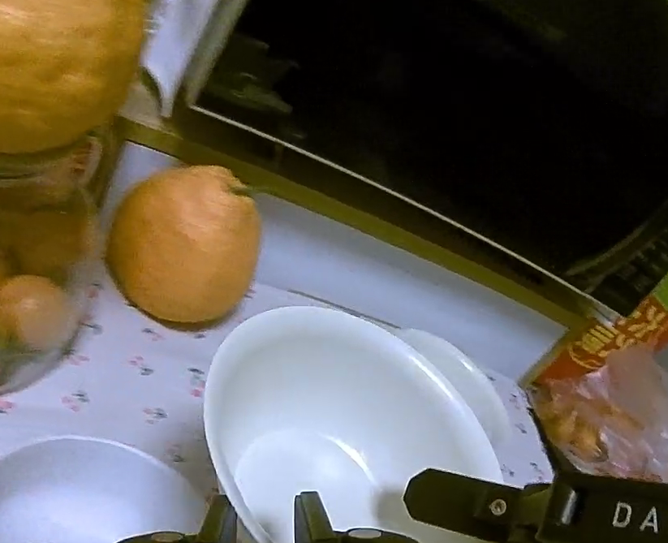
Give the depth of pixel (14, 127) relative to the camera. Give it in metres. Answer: 0.182 metres.
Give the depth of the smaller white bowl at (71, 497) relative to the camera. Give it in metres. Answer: 0.231 metres.
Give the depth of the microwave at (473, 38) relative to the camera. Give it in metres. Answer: 0.352 metres.
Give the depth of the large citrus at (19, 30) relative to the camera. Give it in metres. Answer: 0.159 metres.
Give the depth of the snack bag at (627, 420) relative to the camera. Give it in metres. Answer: 0.712 metres.
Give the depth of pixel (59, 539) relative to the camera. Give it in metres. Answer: 0.220 metres.
